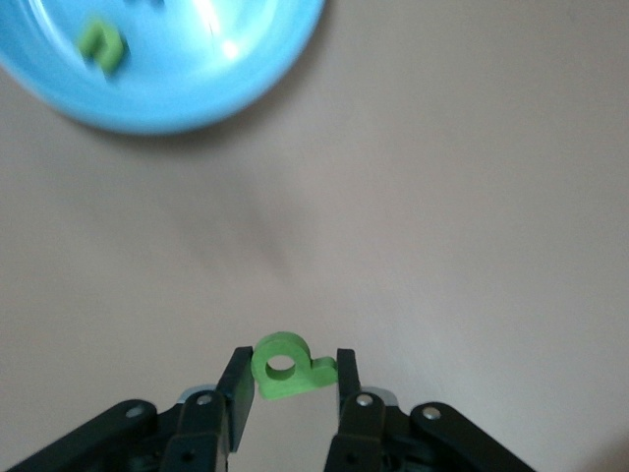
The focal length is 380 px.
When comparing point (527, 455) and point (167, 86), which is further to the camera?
point (527, 455)

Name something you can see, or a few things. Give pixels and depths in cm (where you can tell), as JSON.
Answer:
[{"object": "blue plate", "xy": [197, 88], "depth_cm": 21.9}, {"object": "small green letter", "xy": [288, 367]}]

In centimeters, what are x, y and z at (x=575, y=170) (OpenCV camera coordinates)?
(16.8, -4.5, 24.6)

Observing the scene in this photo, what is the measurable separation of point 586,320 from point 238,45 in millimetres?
284

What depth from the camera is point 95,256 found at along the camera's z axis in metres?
0.236

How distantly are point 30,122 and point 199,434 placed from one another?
228 mm

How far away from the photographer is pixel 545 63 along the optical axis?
239 mm

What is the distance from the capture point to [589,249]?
0.822ft

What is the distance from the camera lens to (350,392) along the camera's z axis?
4.93 inches

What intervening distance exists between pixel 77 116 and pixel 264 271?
5.79 inches

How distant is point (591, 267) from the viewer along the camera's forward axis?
25.2 centimetres

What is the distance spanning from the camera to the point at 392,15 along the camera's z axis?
9.11 inches

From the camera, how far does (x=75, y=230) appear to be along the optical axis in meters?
0.234

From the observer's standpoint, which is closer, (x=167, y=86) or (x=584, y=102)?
(x=167, y=86)

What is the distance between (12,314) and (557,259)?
1.154 ft

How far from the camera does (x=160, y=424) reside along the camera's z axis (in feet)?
0.367

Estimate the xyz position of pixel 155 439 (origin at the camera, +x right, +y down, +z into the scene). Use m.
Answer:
(-0.046, 0.056, 0.106)
